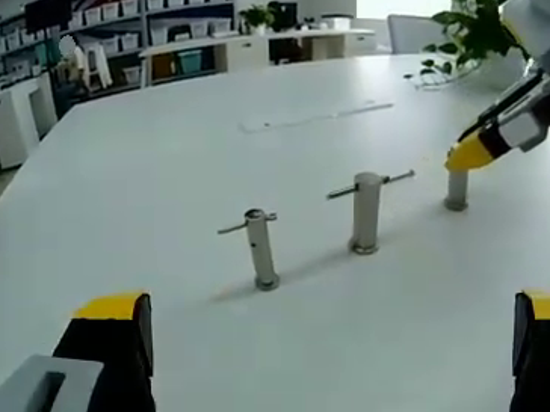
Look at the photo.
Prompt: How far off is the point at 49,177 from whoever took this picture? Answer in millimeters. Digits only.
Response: 427

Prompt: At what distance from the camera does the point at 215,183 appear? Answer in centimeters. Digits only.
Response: 37.1

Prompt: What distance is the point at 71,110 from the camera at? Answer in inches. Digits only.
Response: 32.2

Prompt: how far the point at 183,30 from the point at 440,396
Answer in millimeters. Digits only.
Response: 5213

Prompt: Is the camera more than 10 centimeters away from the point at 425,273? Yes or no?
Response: Yes.

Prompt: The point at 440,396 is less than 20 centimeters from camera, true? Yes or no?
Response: Yes.

